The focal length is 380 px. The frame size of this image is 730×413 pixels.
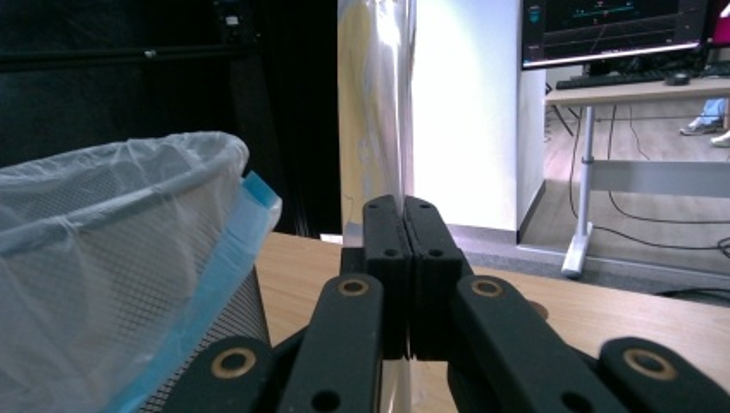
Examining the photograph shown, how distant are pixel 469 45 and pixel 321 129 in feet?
2.437

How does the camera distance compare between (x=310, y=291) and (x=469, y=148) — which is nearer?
(x=310, y=291)

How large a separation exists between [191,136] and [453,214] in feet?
5.559

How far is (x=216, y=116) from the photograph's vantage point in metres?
1.454

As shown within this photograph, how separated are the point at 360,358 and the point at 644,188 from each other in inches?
74.05

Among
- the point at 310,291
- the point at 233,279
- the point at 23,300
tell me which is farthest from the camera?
the point at 310,291

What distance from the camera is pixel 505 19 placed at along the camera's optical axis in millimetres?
1493

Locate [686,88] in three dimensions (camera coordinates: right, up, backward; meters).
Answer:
(0.992, 0.362, -1.145)

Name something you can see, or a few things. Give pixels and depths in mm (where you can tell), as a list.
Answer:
- lined bin (112, 258): 157 mm
- shiny packet (374, 104)

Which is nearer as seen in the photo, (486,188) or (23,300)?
(23,300)

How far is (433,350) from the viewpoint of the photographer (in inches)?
3.27

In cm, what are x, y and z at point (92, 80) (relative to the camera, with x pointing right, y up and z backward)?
(-80.9, 37.5, -110.4)

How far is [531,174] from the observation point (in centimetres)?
195.0

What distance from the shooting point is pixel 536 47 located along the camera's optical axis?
1526mm

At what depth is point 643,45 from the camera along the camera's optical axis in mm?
1371

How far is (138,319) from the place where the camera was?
0.559ft

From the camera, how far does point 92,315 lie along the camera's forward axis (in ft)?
0.505

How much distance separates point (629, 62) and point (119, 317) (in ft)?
5.786
